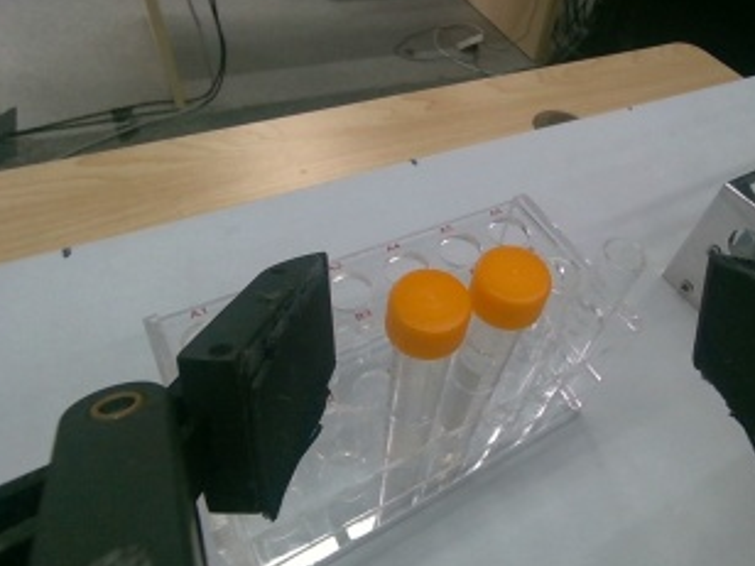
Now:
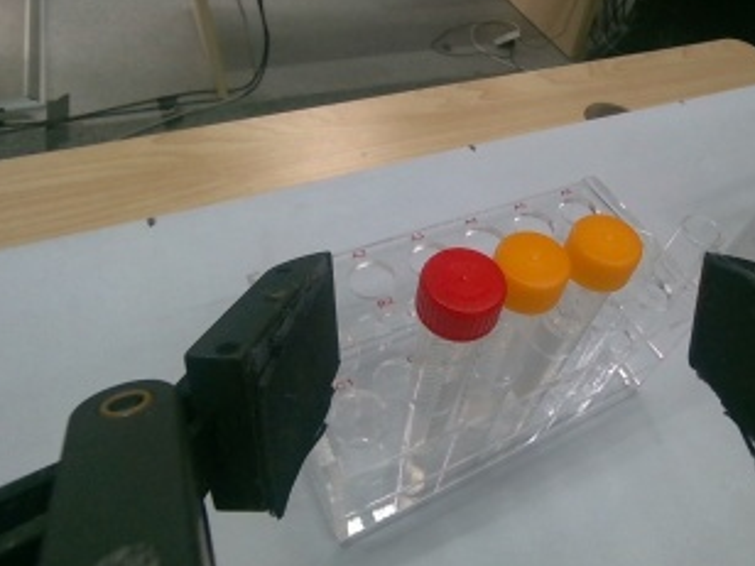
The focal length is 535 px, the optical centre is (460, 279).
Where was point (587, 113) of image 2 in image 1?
[536, 122]
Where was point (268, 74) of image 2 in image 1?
[227, 83]
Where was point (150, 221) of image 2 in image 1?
[65, 251]
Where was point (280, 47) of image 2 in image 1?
[238, 55]
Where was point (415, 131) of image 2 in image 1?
[357, 145]
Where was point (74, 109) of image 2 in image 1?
[22, 122]
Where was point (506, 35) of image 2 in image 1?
[468, 40]
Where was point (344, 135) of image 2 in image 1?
[282, 152]
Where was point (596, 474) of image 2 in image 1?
[536, 503]
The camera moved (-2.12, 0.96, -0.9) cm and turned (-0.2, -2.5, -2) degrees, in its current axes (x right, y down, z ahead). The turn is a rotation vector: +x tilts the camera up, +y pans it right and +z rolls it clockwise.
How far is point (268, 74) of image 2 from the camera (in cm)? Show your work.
Same point in image 1: (227, 83)
Lens distortion: small
Without the rotation = (227, 83) rotated by (0.2, 2.5, 2) degrees = (261, 77)
Shift in x = 261 - 268 = -7 px, too small to triangulate
Depth by eye: about 161.2 cm
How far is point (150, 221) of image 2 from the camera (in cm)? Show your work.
Same point in image 1: (65, 251)
Lens distortion: small
Without the rotation = (65, 251) rotated by (0.2, 2.5, 2) degrees = (101, 237)
Shift in x = 101 - 150 = -49 px
Pixels from centre = 101 - 460 = -359 px
Depth = (focal length * move right - pixels from centre * move ahead) / shift = (535 * (-2.12) - (-359) * (-0.9)) / (-49) = (-1134.2 - 323.1) / (-49) = -1457.3 / (-49) = 29.7 cm
